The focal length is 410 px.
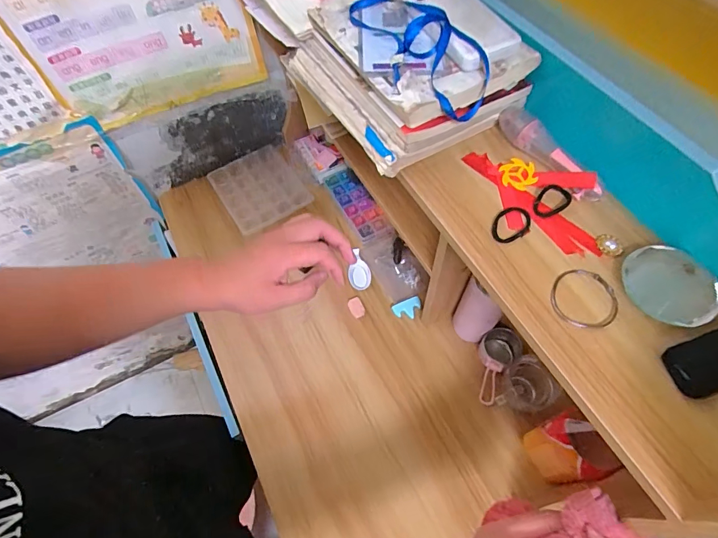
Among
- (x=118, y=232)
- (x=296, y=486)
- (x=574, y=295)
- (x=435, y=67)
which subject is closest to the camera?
(x=574, y=295)

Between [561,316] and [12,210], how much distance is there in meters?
0.948

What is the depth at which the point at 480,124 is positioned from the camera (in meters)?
0.457

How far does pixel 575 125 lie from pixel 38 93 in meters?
0.803

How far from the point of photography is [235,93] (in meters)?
0.830

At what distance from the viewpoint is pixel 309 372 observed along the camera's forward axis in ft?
2.497

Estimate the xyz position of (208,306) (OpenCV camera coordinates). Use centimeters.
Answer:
(-15.7, 3.9, 42.4)

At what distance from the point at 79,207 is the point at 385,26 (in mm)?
728

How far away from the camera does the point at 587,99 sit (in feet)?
1.478

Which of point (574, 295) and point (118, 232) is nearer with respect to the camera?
point (574, 295)

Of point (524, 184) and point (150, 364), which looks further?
point (150, 364)

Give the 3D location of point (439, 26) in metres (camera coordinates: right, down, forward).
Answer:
(0.085, -0.257, 0.430)

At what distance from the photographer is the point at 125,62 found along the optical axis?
2.260 feet

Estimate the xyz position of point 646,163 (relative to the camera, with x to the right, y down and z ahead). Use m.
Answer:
(0.321, -0.118, 0.453)

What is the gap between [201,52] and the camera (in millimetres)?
733

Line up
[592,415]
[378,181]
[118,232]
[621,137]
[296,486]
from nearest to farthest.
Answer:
[592,415] → [621,137] → [296,486] → [378,181] → [118,232]

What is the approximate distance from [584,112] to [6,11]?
772mm

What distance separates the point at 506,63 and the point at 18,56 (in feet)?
2.295

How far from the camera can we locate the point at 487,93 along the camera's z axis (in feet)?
1.387

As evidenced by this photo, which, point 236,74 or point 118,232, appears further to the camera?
point 118,232

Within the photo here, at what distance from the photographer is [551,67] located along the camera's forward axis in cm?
43.3

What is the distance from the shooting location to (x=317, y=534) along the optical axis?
0.623m

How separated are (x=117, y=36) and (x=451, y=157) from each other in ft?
1.928
